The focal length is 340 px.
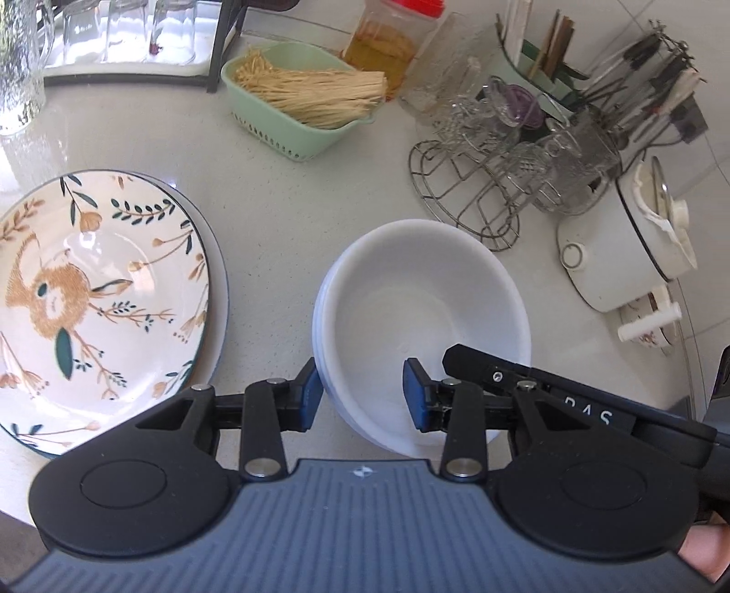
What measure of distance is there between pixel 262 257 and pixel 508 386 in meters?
0.193

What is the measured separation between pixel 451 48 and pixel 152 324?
0.426m

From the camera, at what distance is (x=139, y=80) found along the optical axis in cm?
26.4

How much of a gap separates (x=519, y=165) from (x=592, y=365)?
27.7 centimetres

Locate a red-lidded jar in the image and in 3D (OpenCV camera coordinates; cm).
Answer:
(388, 36), at (2.8, -29.6, 32.6)

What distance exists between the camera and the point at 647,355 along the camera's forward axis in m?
0.480

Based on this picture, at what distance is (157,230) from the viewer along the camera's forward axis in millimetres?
192

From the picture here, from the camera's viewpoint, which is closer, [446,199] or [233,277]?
[233,277]

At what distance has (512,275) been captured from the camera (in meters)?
0.369

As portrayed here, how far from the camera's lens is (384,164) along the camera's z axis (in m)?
0.356

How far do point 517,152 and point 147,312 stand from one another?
0.399 meters

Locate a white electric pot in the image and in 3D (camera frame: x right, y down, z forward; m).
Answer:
(629,246), at (0.330, -0.050, 0.332)

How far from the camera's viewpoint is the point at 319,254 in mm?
276

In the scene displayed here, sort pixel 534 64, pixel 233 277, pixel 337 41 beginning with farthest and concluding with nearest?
1. pixel 337 41
2. pixel 534 64
3. pixel 233 277

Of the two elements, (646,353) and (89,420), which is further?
(646,353)

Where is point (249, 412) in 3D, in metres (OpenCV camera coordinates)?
(-0.030, 0.033, 0.082)

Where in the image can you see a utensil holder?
(639, 77)

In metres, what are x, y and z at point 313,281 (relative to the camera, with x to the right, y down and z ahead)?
(-0.039, -0.004, 0.264)

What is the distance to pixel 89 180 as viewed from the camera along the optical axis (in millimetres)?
169

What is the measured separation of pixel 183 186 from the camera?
0.249 m
